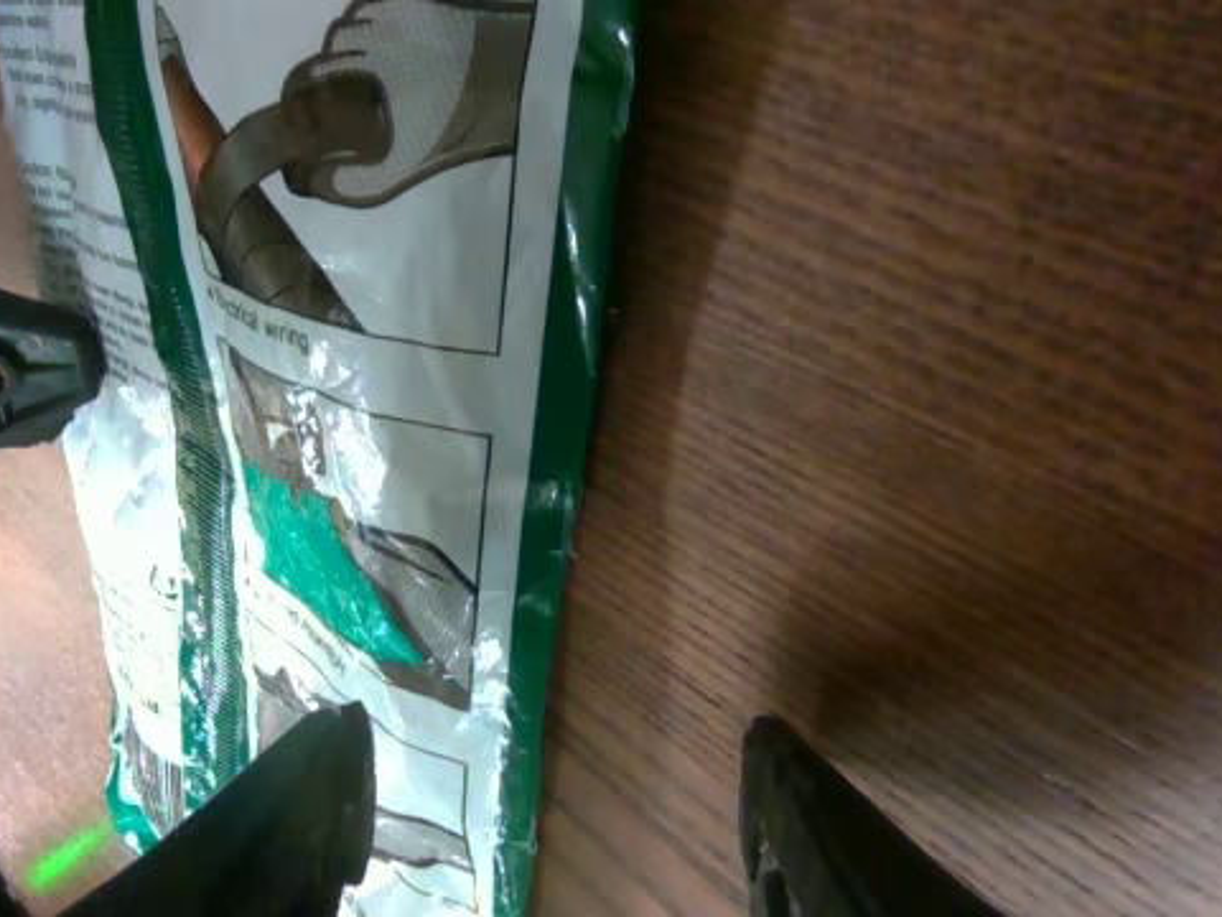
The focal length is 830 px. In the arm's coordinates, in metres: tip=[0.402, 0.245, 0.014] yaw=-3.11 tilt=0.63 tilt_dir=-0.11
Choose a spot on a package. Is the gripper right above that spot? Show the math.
Package: pixel (322, 166)
Where the gripper would land: (631, 670)
Offset right in the image ≈ -0.032 m
Offset up in the image ≈ 0.064 m
Image right, in the arm's axes = (cos(yaw), sin(yaw)) = (cos(-3.11), sin(-3.11)) = (-1.000, -0.032)
Image up, in the arm's axes = (-sin(yaw), cos(yaw)) = (0.032, -1.000)
Move = offset right × image right + offset up × image up = -0.032 × (-1.000, -0.032) + 0.064 × (0.032, -1.000) = (0.034, -0.063) m
Goal = tip + move = (0.402, 0.245) + (0.034, -0.063) = (0.436, 0.182) m
Length of the move = √(0.034² + (-0.063)²) = 0.072 m
Lined up (within 0.02 m)? 0.072 ≥ 0.02, so no
